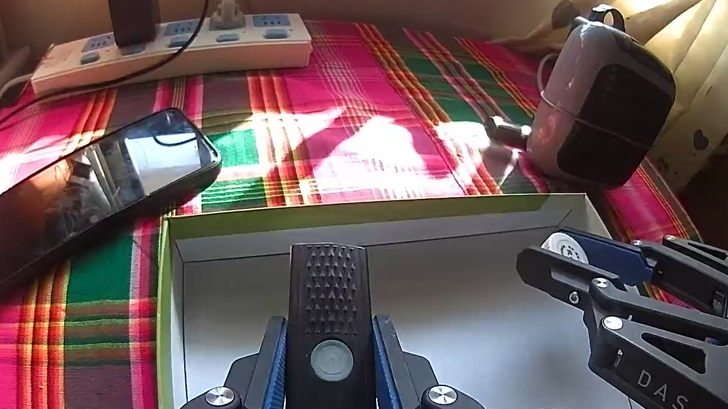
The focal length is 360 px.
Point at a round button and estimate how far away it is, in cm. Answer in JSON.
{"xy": [331, 362], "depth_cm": 10.5}
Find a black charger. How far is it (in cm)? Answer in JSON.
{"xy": [133, 6], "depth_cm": 22.0}
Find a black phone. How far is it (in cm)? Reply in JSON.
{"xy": [98, 192], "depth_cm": 17.3}
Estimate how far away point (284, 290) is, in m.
0.165
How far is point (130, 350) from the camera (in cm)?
13.9
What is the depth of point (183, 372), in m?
0.133
